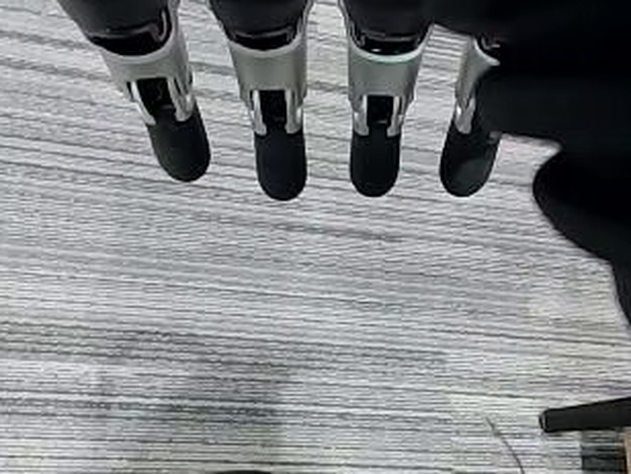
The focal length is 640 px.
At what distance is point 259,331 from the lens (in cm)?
57.0

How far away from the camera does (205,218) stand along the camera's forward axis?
59.6 cm

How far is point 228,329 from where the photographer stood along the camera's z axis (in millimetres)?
566

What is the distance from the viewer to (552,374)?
2.012 feet

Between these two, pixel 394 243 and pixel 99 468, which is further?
pixel 394 243

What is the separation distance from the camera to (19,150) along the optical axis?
1.913 ft

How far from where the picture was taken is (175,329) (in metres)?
0.56

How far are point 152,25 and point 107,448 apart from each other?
0.46 meters

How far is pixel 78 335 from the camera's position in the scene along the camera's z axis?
540mm

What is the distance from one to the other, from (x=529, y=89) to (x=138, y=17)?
0.08 m

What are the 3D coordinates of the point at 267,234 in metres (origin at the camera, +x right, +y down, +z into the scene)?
(-0.045, -0.001, 0.602)

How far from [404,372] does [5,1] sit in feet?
1.66

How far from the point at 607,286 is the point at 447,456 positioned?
250 mm

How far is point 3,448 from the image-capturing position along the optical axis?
50.2 centimetres

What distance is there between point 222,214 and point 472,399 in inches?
11.45

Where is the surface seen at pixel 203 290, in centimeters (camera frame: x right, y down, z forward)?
(-10.0, 4.9, 57.3)

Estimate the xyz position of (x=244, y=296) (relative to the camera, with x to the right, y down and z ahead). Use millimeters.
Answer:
(-64, 55, 578)

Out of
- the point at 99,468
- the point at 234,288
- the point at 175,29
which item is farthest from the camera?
the point at 234,288

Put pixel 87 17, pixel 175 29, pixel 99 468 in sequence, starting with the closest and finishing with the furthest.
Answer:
pixel 87 17, pixel 175 29, pixel 99 468

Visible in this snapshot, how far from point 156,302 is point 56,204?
4.86 inches

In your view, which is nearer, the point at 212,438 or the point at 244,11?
the point at 244,11

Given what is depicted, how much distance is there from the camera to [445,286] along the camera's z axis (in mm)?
620

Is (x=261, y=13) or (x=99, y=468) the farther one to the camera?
(x=99, y=468)
